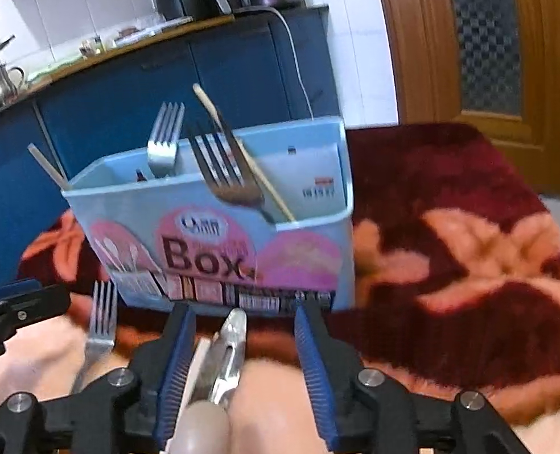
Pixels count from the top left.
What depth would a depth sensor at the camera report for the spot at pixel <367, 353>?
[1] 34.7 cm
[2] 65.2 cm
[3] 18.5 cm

[3]

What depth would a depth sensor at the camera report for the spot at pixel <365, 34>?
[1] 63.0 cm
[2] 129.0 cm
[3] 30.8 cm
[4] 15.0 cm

[2]

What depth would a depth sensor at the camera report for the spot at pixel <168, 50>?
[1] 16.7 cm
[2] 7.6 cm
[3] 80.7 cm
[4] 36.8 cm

[3]

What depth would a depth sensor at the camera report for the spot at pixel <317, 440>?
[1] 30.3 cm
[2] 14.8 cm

[2]

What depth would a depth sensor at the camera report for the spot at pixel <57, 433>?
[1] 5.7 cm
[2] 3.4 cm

[1]

